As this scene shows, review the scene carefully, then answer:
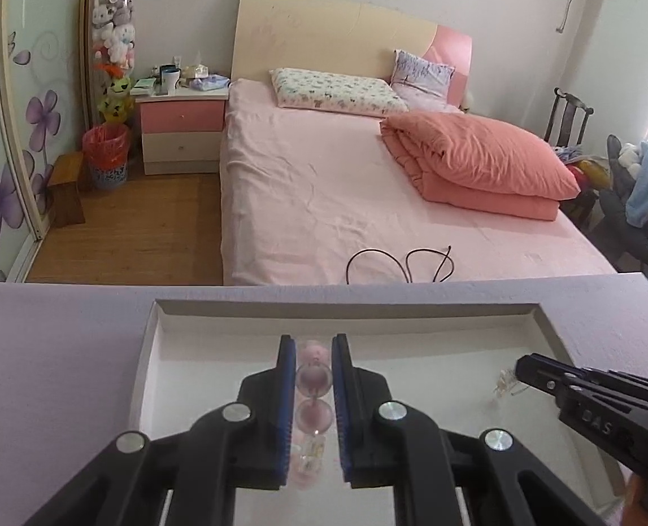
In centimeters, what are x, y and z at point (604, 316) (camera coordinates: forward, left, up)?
(34.9, -37.7, -7.3)

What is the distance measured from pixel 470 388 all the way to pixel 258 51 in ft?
6.257

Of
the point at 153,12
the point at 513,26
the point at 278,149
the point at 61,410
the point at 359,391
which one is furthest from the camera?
the point at 513,26

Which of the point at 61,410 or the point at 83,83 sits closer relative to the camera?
the point at 61,410

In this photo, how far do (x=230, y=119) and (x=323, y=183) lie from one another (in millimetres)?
641

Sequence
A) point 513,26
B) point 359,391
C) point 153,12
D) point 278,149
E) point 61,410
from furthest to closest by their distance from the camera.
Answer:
point 513,26
point 153,12
point 278,149
point 61,410
point 359,391

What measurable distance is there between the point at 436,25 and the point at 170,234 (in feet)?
6.384

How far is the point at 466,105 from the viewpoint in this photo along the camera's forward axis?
2082 mm

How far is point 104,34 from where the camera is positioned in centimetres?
118.4

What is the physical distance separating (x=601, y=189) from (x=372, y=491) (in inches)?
87.69

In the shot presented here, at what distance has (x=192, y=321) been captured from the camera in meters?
0.220

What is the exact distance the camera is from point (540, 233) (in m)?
1.110

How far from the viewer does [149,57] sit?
1502 millimetres

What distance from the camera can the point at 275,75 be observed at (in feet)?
5.241

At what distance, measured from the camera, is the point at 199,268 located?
4.146 feet

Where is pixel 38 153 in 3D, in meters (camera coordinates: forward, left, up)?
(1.085, 1.252, 0.482)

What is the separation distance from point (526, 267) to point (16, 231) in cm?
187.2

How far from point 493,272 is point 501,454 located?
3.077ft

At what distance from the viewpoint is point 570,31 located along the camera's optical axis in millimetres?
1839

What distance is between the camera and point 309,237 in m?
0.836

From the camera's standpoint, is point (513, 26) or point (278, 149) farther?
point (513, 26)

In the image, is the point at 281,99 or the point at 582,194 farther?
the point at 582,194

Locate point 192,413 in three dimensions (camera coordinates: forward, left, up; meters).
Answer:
(0.184, 0.079, -0.091)
